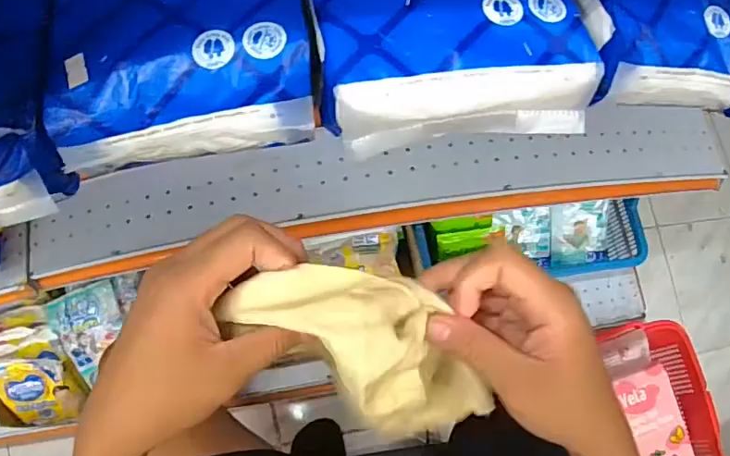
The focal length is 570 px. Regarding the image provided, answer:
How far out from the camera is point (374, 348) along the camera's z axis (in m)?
0.261

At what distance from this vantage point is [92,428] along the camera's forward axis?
9.46 inches

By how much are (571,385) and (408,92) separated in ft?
0.574

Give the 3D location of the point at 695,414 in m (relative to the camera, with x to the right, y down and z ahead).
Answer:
(0.626, 0.322, 0.892)

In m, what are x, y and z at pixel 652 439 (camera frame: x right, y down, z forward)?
(0.445, 0.306, 0.745)

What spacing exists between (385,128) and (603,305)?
74.9 cm

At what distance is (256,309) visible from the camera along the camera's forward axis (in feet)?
0.889

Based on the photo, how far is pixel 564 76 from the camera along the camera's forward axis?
310 mm

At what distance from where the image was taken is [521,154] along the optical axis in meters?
0.660

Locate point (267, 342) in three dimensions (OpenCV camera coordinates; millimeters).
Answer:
(-47, 55, 270)

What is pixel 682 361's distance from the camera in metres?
0.895

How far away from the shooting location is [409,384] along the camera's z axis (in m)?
0.289

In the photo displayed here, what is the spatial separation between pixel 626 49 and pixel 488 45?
8.7 centimetres

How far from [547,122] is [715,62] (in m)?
0.143

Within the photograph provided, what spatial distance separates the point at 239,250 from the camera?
0.261m

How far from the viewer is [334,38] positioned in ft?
0.987
